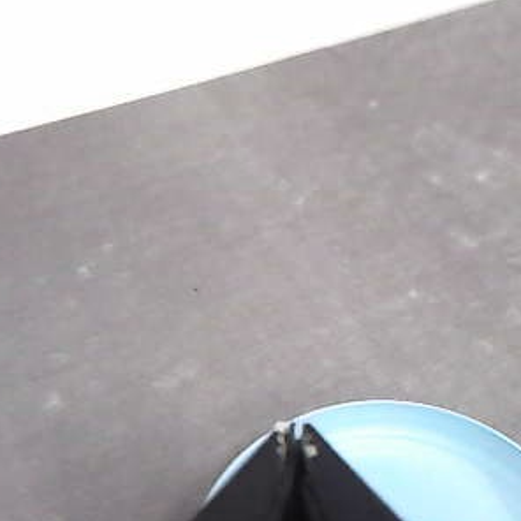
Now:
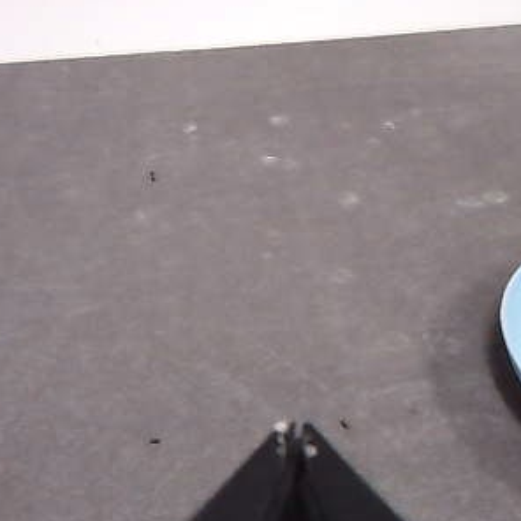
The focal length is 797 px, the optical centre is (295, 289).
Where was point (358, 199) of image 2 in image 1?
[62, 403]
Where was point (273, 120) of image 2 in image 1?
out of view
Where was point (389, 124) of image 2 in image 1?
[85, 274]
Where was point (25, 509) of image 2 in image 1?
out of view
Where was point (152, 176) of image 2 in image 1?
out of view
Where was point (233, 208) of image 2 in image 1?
out of view
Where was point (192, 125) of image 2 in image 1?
out of view
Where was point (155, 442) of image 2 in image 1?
out of view
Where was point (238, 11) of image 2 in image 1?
out of view
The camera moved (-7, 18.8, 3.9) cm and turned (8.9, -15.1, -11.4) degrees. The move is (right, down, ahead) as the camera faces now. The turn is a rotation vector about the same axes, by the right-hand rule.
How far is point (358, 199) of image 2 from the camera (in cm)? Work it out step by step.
In image 1: (62, 403)
Lens distortion: small
Corrected for the turn = (62, 403) rotated by (-8.9, 15.1, 11.4) degrees = (244, 497)
Disparity in y = 497 - 199 = 298 px
Pixels from centre = 497 - 289 = 208 px
Depth = (focal length * move down - pixels from centre * move ahead) / disparity = (797 * 18.8 - 208 * 3.9) / 298 = (14983.6 - 811.2) / 298 = 14172.4 / 298 = 47.6 cm
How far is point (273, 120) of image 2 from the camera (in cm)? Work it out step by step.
In image 1: out of view, so can't triangulate
Depth ~ 58.8 cm
